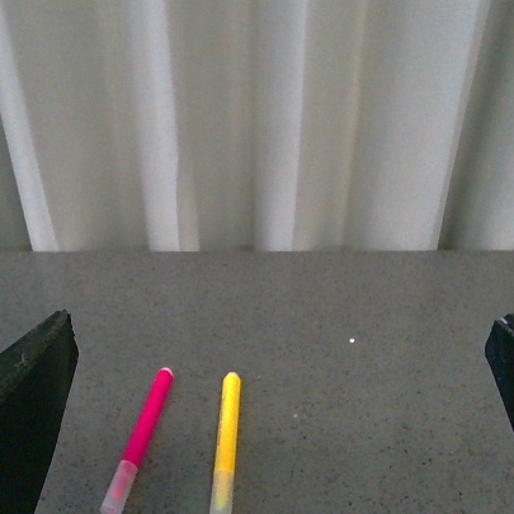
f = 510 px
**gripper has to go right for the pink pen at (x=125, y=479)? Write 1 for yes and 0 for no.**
0

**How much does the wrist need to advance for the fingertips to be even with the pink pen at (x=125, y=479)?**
14.5 centimetres

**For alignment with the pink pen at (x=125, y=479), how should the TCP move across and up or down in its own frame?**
left 8.6 centimetres, down 28.0 centimetres

